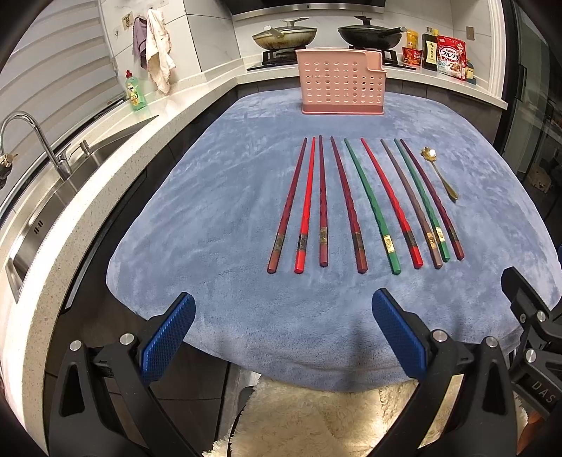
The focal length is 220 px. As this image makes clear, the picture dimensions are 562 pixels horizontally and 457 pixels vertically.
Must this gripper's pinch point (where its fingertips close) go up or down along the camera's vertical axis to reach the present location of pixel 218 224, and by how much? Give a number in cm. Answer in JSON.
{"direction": "up", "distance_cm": 4.0}

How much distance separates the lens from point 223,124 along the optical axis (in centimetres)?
44.6

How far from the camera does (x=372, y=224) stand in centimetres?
21.0

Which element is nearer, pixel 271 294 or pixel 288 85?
pixel 271 294

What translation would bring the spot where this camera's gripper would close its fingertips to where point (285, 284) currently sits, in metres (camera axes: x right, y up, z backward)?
(0.003, -0.013, -0.052)

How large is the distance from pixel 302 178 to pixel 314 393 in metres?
0.24

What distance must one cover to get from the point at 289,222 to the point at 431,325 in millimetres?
171

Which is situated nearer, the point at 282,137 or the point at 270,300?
the point at 270,300

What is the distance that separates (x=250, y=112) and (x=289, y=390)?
540mm

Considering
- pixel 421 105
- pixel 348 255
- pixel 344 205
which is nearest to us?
pixel 348 255

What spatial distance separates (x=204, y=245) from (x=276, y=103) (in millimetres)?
447

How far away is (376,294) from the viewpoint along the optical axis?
0.11 m

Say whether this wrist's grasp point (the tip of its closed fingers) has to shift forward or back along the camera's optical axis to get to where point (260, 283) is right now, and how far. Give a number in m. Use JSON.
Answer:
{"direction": "forward", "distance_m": 0.055}

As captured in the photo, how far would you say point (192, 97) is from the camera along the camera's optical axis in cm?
54.0

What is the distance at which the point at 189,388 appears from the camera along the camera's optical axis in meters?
0.45

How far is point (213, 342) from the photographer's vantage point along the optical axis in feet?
0.52

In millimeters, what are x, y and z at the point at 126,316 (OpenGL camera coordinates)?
(-264, -150, -275)

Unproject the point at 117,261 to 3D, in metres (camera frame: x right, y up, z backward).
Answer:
(-0.219, -0.045, -0.226)

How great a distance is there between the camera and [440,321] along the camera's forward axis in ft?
0.44

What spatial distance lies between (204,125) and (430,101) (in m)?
0.71

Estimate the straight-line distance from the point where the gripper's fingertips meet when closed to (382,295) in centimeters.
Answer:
6.1

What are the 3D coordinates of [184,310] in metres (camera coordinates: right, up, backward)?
(-0.050, -0.042, -0.097)

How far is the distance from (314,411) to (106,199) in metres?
0.38

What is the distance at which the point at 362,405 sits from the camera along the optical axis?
4.79 inches

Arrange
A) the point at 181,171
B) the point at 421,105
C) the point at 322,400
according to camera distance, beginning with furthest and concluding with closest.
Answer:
the point at 421,105
the point at 181,171
the point at 322,400

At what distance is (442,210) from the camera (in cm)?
20.4
